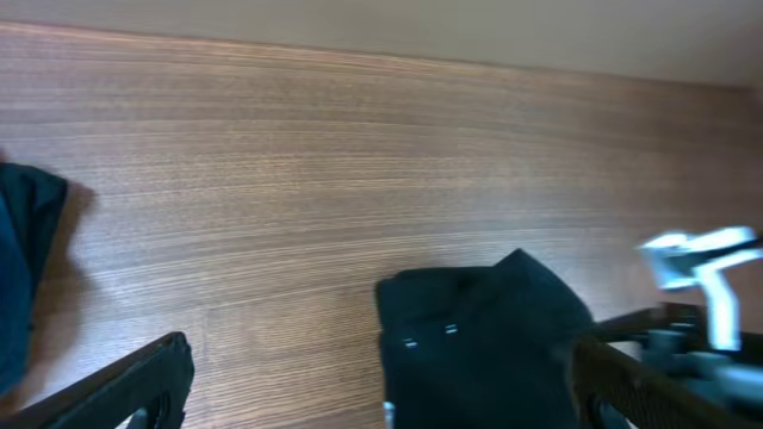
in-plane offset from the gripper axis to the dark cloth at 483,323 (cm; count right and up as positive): [10, -20]
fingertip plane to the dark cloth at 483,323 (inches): 9
